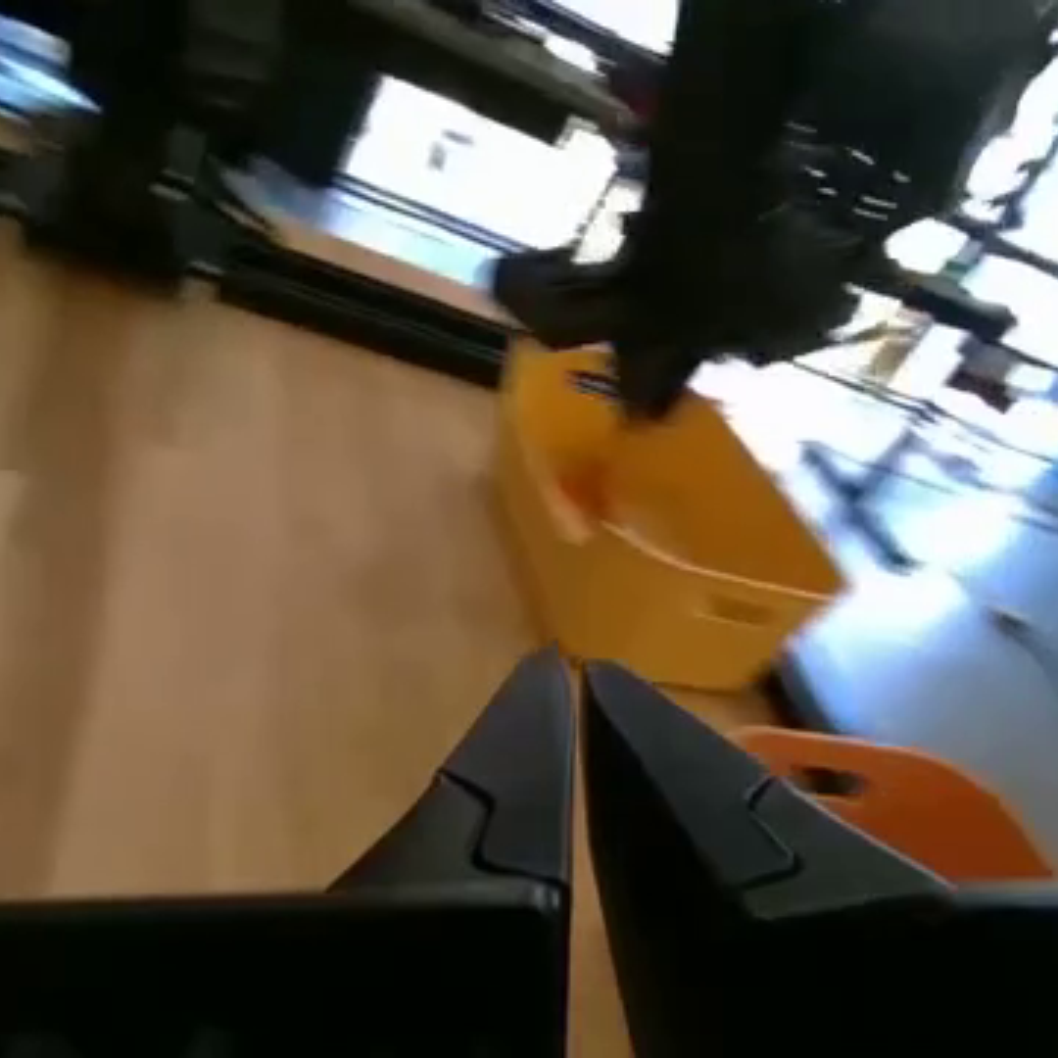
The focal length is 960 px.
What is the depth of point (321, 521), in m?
0.45
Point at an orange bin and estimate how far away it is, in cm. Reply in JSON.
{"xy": [680, 571], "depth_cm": 41.1}
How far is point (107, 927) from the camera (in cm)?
3.4
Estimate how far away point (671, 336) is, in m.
0.42
